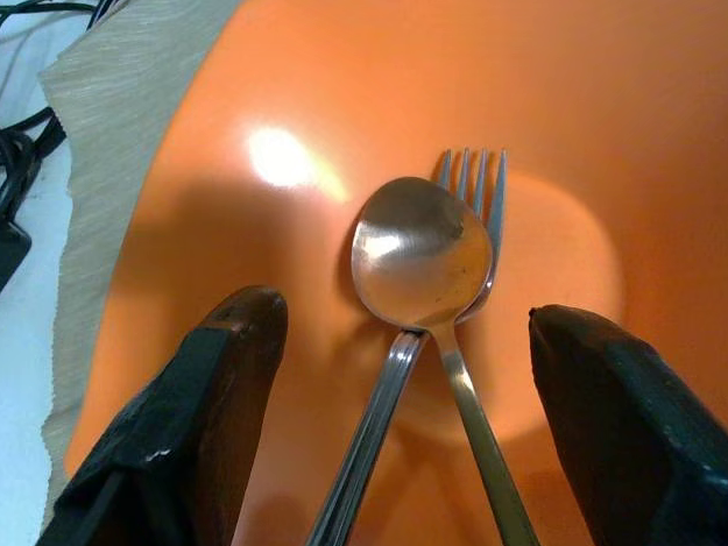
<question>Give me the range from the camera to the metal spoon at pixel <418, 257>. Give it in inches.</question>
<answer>I'd say 5.4 in.</answer>
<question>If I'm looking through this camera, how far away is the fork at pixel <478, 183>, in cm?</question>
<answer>That's 14.8 cm.</answer>
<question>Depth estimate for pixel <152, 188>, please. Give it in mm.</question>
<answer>I'd estimate 145 mm.</answer>
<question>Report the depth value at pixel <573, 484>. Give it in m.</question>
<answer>It's 0.083 m away.</answer>
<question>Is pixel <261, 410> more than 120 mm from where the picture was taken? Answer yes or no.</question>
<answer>No.</answer>
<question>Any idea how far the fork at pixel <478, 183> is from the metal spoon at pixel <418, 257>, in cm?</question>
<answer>Around 3.3 cm, point to point.</answer>
